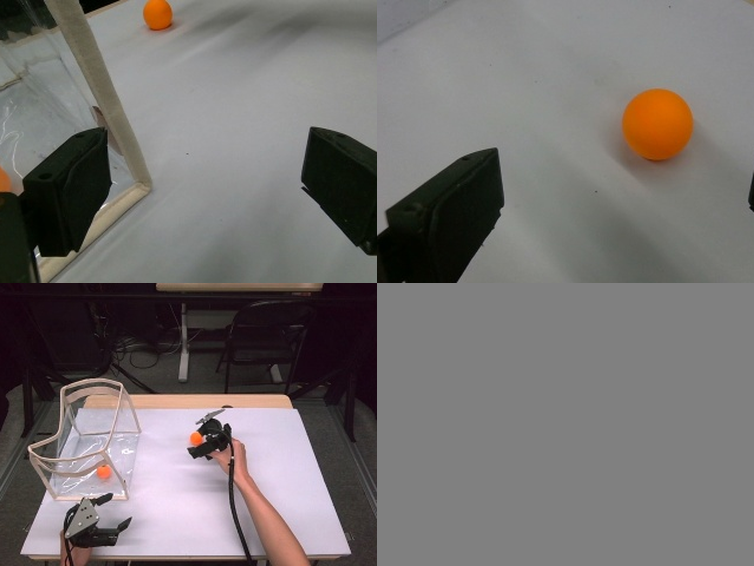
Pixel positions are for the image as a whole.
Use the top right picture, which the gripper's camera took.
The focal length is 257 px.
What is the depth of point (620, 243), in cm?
13.9
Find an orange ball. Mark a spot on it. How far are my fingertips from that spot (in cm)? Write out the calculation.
Where the fingertips would meet: pixel (624, 156), depth ≈ 11.2 cm
Orange ball: pixel (658, 124), depth ≈ 13.0 cm
Ahead = object depth − fingertip depth = 13.0 − 11.2 = 1.8 cm
Right of the fingertips ≈ 1.9 cm
Down from the fingertips ≈ -1.5 cm
Total distance = √(ahead² + right² + down²) = √(1.8² + 1.9² + (-1.5)²) = 3.0 cm
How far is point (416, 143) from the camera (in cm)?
16.0
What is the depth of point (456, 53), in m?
0.188
